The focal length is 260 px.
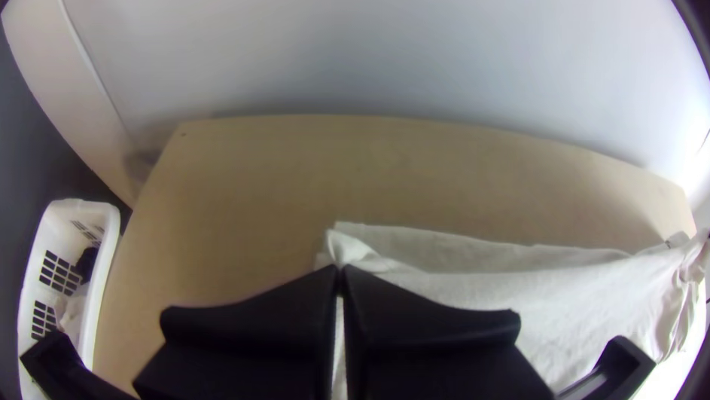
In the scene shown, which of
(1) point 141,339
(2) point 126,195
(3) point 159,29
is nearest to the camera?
(1) point 141,339

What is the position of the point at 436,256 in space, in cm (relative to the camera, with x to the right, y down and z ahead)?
(6.2, 4.2, 18.7)

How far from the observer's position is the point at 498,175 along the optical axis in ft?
0.789

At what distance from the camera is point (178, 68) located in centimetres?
34.1

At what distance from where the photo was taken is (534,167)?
0.807ft

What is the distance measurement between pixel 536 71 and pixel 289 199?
40.2 centimetres

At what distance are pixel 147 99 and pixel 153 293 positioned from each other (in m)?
0.454

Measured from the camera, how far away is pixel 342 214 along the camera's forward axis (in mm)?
220

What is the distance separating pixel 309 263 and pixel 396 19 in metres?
0.309

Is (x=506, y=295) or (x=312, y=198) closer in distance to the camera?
(x=506, y=295)

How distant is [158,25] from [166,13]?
32 millimetres

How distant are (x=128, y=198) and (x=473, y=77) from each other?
1.287 meters

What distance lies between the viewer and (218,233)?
0.695 feet

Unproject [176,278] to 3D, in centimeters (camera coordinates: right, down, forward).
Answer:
(-16.1, 7.1, 18.8)

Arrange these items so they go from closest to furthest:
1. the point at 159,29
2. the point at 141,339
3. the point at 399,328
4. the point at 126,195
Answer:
1. the point at 399,328
2. the point at 141,339
3. the point at 159,29
4. the point at 126,195

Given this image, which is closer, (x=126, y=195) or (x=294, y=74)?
(x=294, y=74)

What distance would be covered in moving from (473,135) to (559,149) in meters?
0.138

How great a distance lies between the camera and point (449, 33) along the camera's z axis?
0.281 meters

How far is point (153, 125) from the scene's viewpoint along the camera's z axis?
18.15 inches

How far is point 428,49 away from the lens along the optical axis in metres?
0.307

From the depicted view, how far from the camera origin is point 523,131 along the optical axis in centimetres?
39.1

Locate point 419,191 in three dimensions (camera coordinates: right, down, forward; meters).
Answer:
(0.059, -0.008, 0.231)

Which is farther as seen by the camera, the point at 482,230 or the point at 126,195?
the point at 126,195
